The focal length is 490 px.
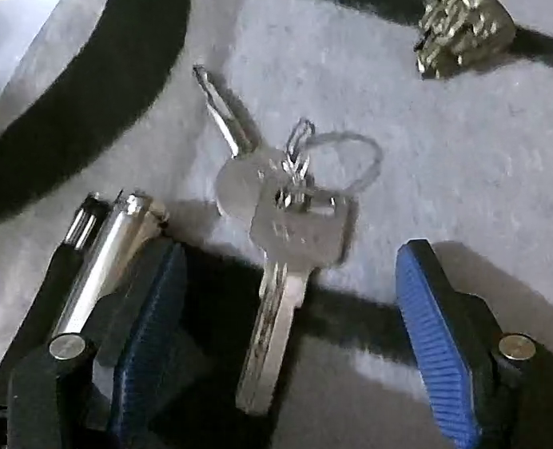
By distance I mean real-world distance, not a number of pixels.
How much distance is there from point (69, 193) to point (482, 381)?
0.12 m

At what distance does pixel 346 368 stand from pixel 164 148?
0.262ft

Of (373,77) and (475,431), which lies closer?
(475,431)

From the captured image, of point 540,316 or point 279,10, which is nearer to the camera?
point 540,316

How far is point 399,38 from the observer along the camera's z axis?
0.16m

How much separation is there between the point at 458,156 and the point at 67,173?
0.12m

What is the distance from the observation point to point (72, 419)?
0.222 feet

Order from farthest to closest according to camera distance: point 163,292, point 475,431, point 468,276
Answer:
point 468,276, point 163,292, point 475,431

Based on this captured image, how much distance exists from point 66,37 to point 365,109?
11.1 centimetres

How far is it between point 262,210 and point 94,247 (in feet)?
0.15

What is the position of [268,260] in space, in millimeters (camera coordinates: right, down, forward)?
(-2, 9, 125)

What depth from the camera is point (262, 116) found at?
144mm

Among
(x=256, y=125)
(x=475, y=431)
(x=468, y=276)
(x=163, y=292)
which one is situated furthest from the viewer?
(x=256, y=125)

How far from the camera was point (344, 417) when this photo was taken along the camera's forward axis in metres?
0.11

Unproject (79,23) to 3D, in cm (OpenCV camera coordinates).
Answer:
(-7.5, -7.3, 16.3)

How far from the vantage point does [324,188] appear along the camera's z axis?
13.4 cm

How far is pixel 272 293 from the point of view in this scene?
122 millimetres

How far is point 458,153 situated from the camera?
137 mm

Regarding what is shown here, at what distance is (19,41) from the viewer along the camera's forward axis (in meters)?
0.16

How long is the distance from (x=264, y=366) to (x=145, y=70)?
3.96 inches

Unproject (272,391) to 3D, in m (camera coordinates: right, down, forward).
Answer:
(-0.001, 0.040, 0.112)

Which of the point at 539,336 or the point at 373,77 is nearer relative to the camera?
the point at 539,336

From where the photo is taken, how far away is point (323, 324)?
0.12 m
